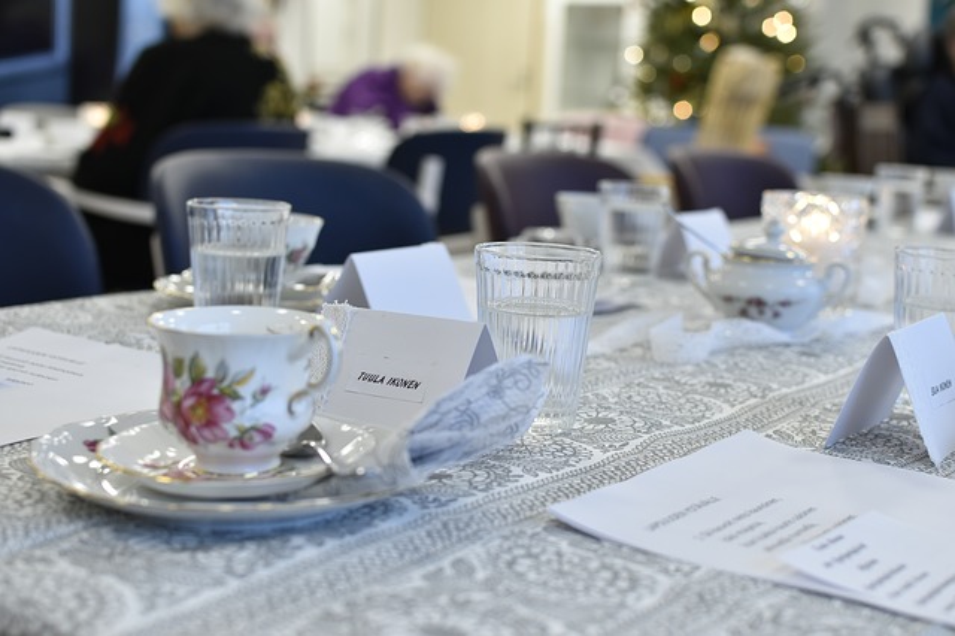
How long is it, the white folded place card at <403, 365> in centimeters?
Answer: around 9.1 centimeters
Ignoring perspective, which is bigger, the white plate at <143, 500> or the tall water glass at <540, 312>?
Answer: the white plate
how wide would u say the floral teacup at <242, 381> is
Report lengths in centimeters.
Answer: around 8.9 centimeters
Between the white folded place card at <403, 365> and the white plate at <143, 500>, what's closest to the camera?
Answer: the white plate
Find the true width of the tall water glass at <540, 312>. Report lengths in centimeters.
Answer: around 6.1 centimeters
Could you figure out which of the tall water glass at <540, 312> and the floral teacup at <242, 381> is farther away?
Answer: the tall water glass
